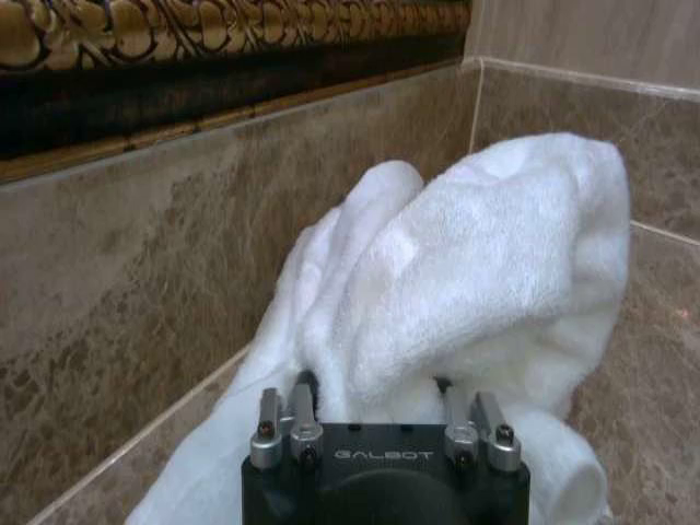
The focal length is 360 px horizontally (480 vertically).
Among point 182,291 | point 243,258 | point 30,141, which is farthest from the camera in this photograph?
point 243,258

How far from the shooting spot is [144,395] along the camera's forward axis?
0.196 metres

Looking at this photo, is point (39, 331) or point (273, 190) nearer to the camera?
point (39, 331)

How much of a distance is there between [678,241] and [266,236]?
0.428 metres

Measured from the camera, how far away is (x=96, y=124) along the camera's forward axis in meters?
0.155

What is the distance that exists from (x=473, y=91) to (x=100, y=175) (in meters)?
0.410

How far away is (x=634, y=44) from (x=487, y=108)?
0.163m

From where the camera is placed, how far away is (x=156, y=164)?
16.9 cm

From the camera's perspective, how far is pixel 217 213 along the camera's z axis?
0.198 meters

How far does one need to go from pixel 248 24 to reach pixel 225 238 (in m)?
0.091

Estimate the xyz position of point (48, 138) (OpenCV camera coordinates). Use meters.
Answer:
(-0.118, -0.037, 0.138)

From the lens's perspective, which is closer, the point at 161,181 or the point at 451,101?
the point at 161,181

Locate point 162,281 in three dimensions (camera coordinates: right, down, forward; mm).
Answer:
(-98, 6, 181)

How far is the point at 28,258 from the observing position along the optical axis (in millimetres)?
137

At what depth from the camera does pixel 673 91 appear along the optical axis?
0.386 metres

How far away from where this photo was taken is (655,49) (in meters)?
0.389

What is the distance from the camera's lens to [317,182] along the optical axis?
0.844 feet

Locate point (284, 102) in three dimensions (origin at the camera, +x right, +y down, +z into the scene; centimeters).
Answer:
(-4.3, -7.7, 22.3)

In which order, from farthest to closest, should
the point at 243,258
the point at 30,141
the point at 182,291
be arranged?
the point at 243,258, the point at 182,291, the point at 30,141

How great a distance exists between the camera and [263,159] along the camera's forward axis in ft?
0.719

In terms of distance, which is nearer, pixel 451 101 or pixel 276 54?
pixel 276 54

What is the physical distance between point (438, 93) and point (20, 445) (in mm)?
374

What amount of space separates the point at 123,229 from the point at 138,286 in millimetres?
23
